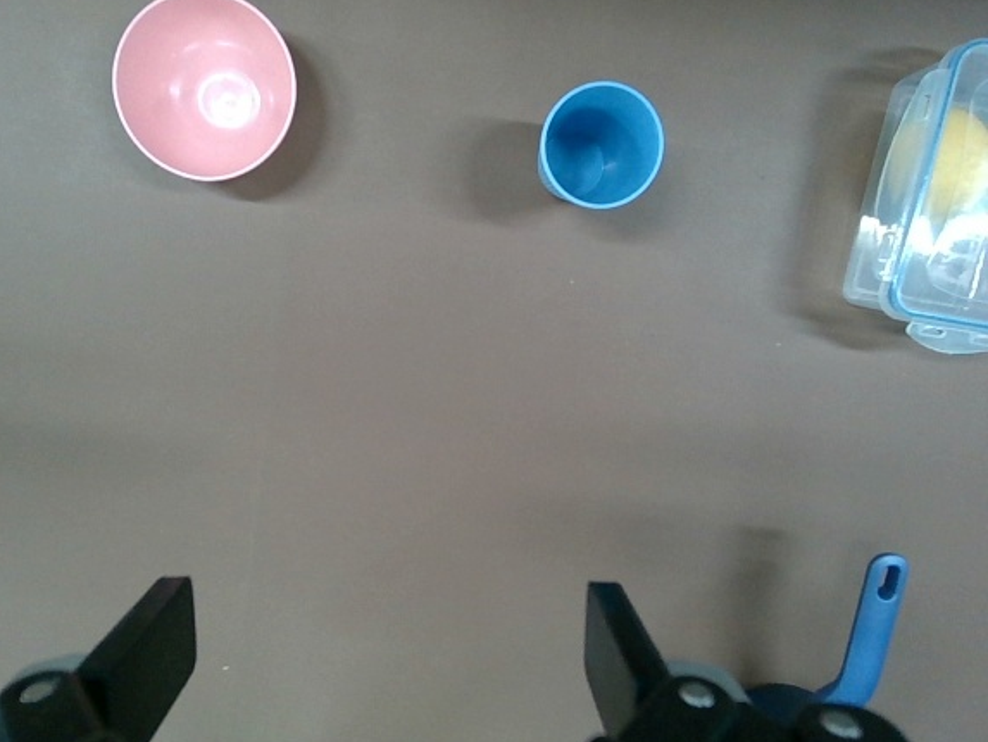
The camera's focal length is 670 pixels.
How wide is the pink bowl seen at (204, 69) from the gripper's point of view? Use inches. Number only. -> 5.3
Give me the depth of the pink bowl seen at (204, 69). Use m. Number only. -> 0.525
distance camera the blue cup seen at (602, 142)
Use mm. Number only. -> 526
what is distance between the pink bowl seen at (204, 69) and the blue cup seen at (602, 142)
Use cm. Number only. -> 32.0
